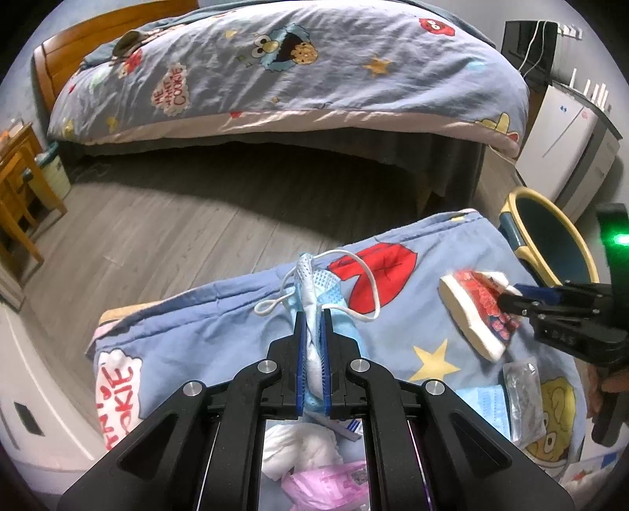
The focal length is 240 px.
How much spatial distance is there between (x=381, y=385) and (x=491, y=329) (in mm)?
182

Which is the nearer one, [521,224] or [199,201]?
[521,224]

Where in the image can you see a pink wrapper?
(326, 484)

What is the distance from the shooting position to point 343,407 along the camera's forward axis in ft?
0.203

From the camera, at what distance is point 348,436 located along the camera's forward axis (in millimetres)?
143

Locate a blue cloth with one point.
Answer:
(220, 338)

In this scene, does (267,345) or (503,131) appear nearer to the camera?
(267,345)

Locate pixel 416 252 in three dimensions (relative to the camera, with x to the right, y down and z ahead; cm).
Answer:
(10.5, -0.7, 23.5)

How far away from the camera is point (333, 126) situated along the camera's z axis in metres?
0.407

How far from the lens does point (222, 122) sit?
477 millimetres

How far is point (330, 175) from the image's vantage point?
69.5 cm

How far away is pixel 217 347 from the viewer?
0.572 ft

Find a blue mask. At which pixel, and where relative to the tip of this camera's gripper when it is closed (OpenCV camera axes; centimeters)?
(315, 291), offset (0.0, -1.7, 0.2)

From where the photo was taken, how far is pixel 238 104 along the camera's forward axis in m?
0.444

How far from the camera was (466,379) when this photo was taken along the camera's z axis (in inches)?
6.55

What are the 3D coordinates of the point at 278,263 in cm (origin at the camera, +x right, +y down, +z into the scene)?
(-7.6, 0.7, 51.4)

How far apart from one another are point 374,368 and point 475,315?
0.563 ft

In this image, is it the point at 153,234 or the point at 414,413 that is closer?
the point at 414,413

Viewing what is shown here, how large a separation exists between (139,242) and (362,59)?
0.683 metres

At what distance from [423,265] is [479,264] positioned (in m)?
0.080

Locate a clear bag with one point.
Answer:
(523, 397)

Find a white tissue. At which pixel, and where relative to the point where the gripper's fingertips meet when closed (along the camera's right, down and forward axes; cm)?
[303, 448], offset (-0.8, 9.4, -0.2)
